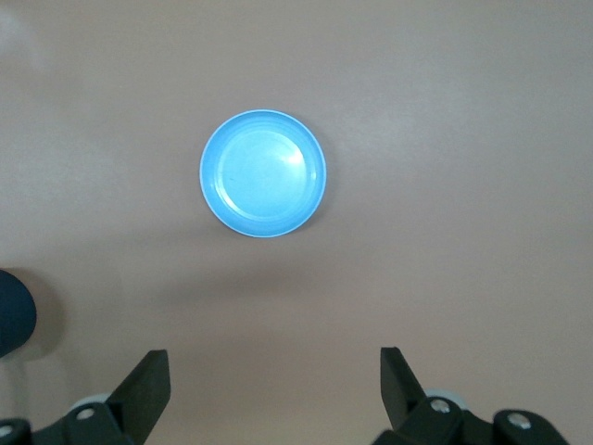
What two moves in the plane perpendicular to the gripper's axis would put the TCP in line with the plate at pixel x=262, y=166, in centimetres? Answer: 4 cm left / 10 cm up
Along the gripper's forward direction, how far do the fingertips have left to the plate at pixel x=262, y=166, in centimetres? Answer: 42 cm
